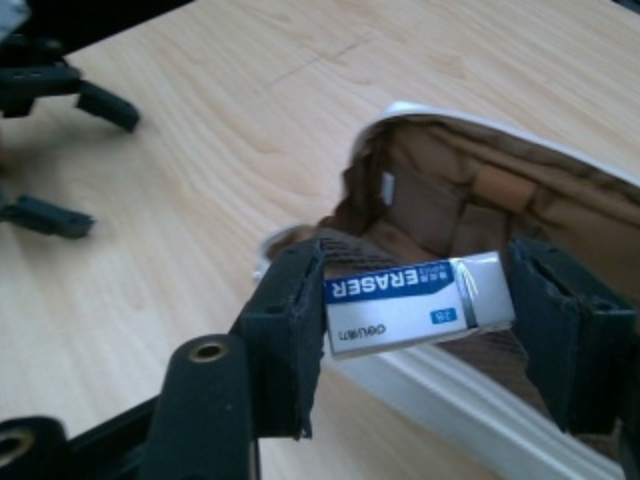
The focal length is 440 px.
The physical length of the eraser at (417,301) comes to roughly 3.8 cm.
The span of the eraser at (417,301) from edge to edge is 1.6 cm.
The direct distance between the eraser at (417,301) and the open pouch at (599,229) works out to 13.1 cm.
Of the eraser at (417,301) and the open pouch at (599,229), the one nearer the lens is the eraser.
